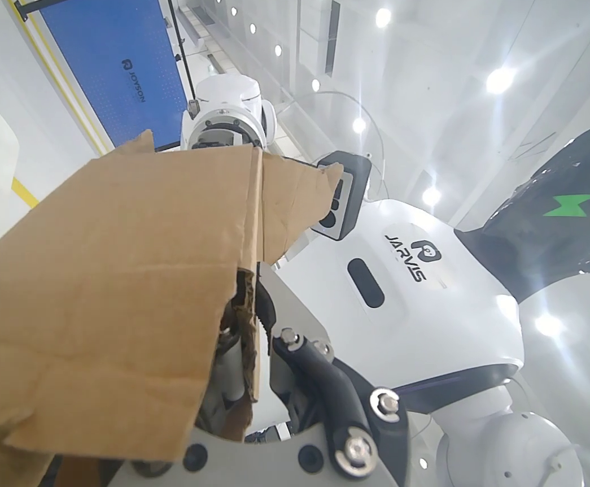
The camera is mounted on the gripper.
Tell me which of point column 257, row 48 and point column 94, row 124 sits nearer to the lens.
Point column 94, row 124
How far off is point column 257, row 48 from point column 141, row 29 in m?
4.89 m
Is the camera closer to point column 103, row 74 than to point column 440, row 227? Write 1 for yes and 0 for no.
0
